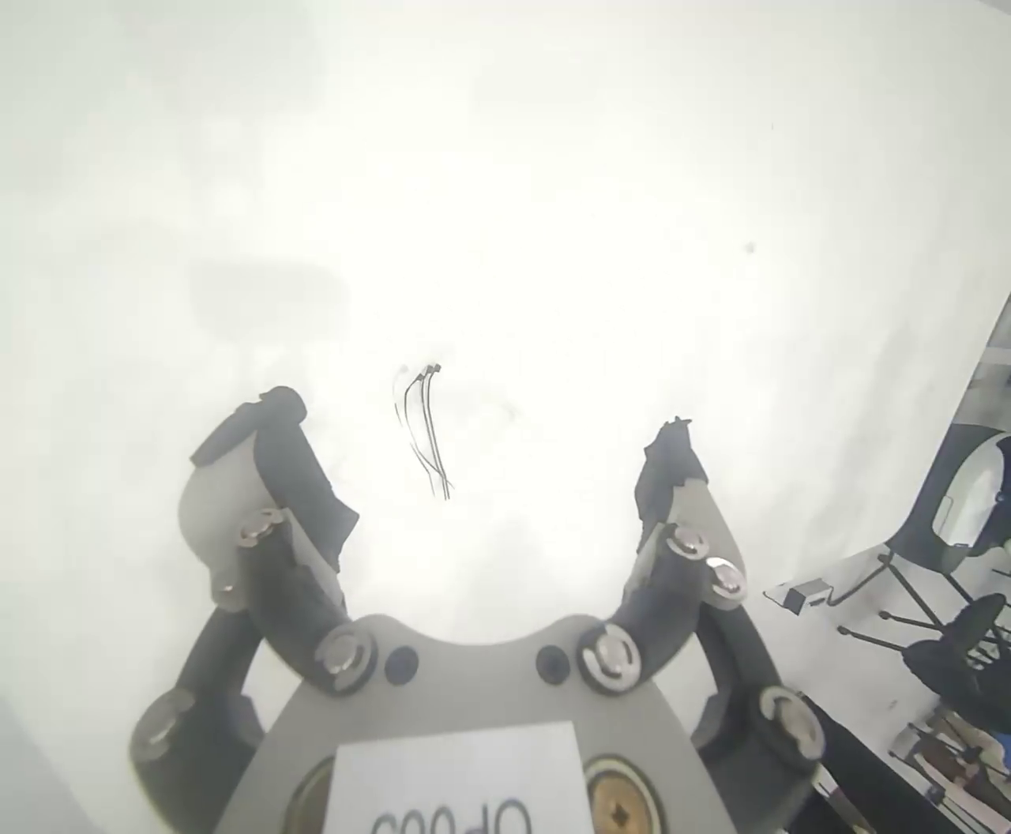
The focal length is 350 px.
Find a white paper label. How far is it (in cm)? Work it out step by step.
Location: (510, 780)
Opposite edges: (332, 778), (583, 778)
Size in the image = 583 - 332 = 251 px
Real size ≈ 3.3 cm
Depth = focal length × real size / size in the image = 350 × 3.3 / 251 = 4.6 cm
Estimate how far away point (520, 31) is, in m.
0.193
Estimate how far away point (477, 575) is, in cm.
29.5
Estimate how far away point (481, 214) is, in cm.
21.4
